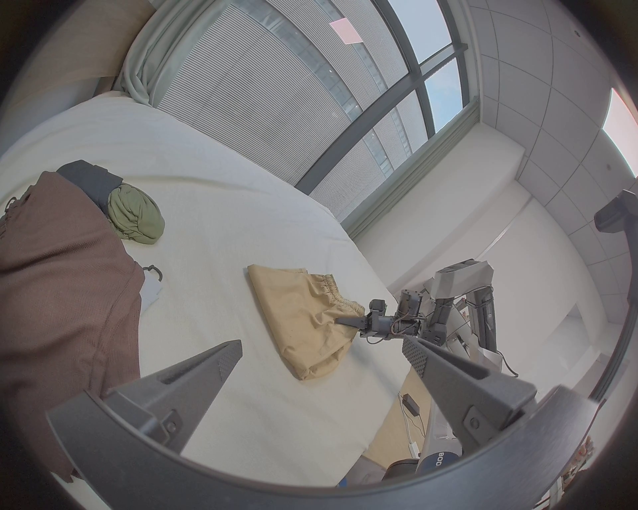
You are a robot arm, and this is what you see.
How far off is point (393, 265) from whoever took this picture (m)? Reply in plain English.
Maybe 2.06 m.

How far off is point (357, 297) from whoever took this picture (m)? Reply in plain English.
Maybe 0.72 m.

How far off is point (349, 413) from whoever took this picture (m)? Reply in plain English.
Maybe 0.27 m.

How far off is point (439, 206) from whoever took this picture (m)? Reply in plain English.
Maybe 1.81 m.

How far off is point (452, 324) from whoever took this picture (m)? Reply in plain English.
Maybe 1.84 m.

How far off is point (404, 269) from whoever took this picture (m)? Reply in plain English.
Maybe 1.98 m.

